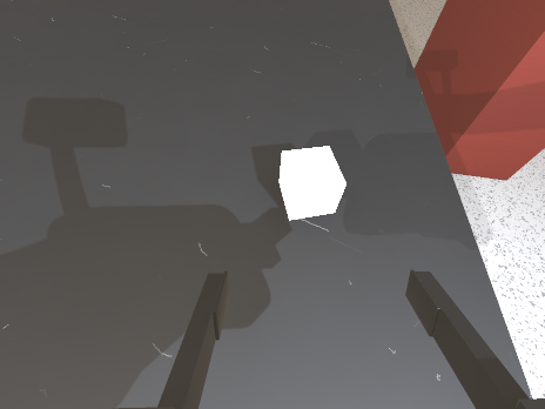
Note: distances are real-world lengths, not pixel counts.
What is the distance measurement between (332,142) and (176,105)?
19.6 cm

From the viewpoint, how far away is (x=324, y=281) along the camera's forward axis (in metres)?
0.216

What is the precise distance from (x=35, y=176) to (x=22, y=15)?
0.377 m

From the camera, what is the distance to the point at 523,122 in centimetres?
90.5

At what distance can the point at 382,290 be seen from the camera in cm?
21.3

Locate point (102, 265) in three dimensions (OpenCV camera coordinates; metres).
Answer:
(-0.128, 0.045, 0.220)

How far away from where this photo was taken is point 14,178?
0.262m

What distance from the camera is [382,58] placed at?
0.419 metres

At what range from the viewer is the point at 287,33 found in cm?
45.1

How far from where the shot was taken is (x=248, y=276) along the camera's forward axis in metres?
0.217

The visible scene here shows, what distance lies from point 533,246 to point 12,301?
1.424 m

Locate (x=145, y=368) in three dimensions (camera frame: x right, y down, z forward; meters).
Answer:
(-0.079, 0.102, 0.185)

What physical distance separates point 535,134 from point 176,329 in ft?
4.414

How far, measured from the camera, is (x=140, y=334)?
0.195 metres
